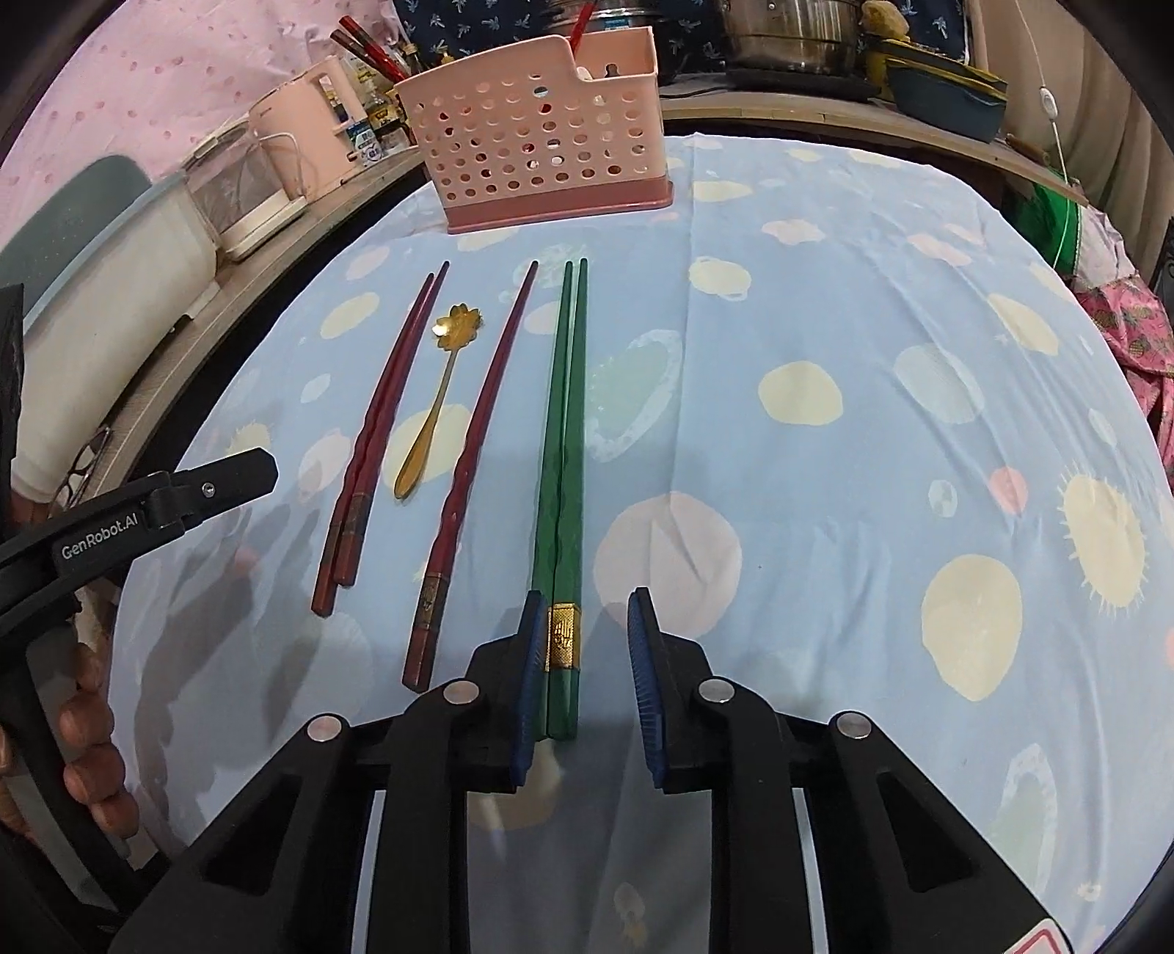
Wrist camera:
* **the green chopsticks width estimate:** 16 mm
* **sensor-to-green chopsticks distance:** 166 mm
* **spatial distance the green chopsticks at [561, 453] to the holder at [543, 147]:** 243 mm
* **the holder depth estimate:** 249 mm
